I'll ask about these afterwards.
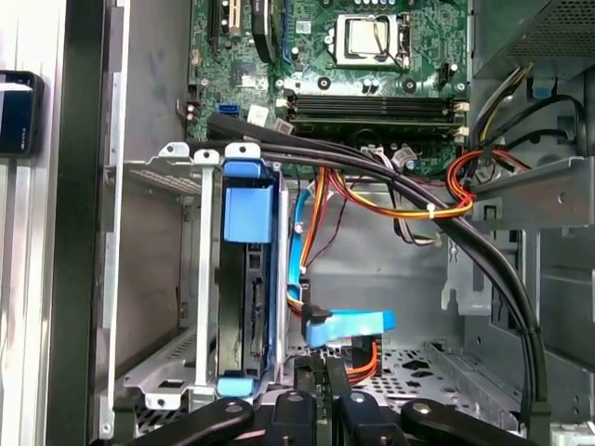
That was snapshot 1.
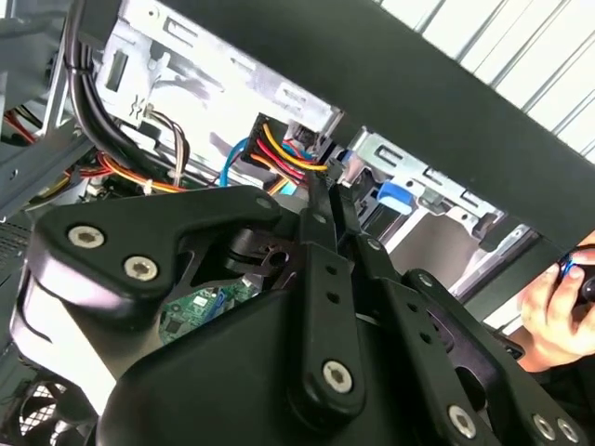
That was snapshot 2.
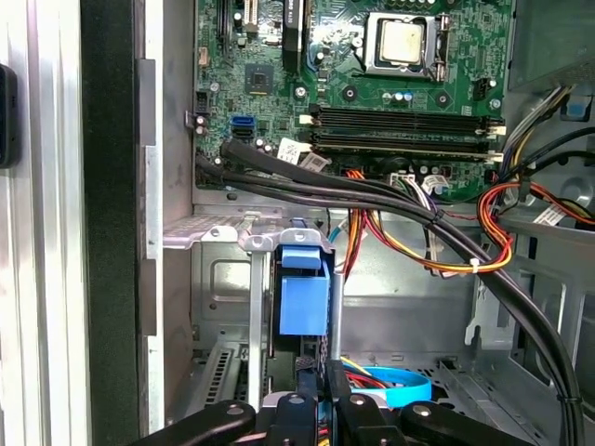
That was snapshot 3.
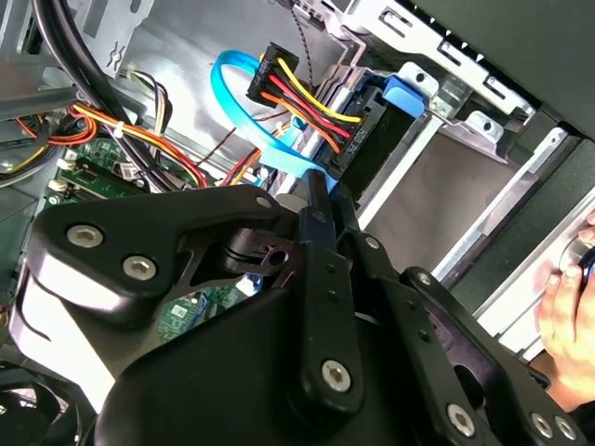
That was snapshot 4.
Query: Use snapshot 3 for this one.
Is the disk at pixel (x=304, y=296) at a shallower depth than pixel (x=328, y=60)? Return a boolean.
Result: True
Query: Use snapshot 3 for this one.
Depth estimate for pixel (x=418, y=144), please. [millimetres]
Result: I'd estimate 287mm.
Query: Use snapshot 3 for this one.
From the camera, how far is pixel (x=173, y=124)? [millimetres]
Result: Around 241mm.
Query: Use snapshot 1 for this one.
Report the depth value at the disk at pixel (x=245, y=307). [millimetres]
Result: I'd estimate 184mm.
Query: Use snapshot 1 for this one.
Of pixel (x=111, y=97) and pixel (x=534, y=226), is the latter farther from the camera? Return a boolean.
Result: True
